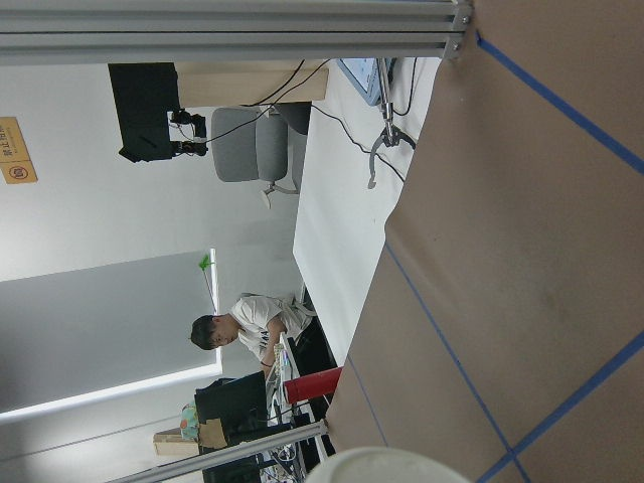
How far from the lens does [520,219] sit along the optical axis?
534 mm

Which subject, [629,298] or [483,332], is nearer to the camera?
[629,298]

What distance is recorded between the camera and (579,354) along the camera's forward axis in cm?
48.5

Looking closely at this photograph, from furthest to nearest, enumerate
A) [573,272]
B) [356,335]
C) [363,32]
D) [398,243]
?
1. [356,335]
2. [398,243]
3. [363,32]
4. [573,272]

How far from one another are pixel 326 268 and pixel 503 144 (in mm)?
1016

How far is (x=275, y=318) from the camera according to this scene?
2.623m

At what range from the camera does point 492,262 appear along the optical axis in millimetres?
590

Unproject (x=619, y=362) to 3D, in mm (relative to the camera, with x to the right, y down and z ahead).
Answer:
(282, 117, 441)

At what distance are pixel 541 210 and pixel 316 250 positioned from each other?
3.635 ft

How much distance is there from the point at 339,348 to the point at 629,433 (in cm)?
110.8

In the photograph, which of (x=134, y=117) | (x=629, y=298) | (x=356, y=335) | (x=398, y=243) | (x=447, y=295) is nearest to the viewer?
(x=629, y=298)

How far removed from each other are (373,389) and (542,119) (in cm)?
72.1

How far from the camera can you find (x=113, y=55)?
44.8cm

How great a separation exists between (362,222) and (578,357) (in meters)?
0.745

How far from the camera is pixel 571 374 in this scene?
49.9 centimetres

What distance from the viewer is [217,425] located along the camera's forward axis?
83.10 inches

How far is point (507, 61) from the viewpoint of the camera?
0.513 meters

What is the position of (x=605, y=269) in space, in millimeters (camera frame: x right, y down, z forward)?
(267, 28, 440)

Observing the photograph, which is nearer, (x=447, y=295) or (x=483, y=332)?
(x=483, y=332)

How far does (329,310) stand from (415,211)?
85.9cm

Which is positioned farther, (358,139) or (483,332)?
(358,139)

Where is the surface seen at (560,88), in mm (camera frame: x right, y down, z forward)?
(233, -149, 456)

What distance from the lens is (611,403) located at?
1.493 ft
